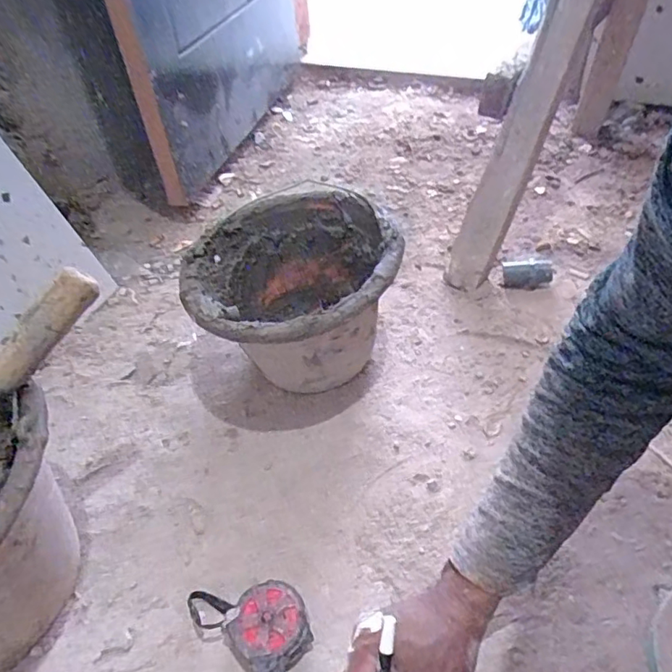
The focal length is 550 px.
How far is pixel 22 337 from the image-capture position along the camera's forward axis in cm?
43.5

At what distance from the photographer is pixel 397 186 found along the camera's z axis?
41.45 inches

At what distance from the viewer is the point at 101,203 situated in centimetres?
107.3

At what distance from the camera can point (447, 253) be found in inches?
34.74

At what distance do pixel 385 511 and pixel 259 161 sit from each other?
0.873 meters

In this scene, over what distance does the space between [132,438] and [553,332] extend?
0.550 meters

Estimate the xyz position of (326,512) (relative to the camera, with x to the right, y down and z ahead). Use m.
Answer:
(-0.009, 0.182, 0.568)

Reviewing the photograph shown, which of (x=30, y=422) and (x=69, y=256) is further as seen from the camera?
(x=69, y=256)

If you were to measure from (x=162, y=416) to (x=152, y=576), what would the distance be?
0.204 m

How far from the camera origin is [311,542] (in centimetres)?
54.8

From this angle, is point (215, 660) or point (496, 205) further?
point (496, 205)

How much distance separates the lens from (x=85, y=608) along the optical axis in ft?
1.712

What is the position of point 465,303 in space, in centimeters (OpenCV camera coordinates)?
(18.6, -4.7, 78.9)

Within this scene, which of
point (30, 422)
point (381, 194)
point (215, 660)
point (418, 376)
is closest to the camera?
point (30, 422)

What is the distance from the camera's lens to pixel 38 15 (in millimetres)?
784

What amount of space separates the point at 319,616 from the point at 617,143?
41.72 inches

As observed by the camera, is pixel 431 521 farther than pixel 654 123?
No

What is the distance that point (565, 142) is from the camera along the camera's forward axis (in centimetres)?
113.0

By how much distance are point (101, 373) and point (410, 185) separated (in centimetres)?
65.3

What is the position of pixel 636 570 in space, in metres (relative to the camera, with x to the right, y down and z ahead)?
(0.272, 0.213, 0.500)

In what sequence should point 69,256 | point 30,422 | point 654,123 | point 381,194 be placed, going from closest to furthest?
1. point 30,422
2. point 69,256
3. point 381,194
4. point 654,123

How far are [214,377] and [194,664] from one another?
1.124ft

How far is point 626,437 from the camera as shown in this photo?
15.83 inches
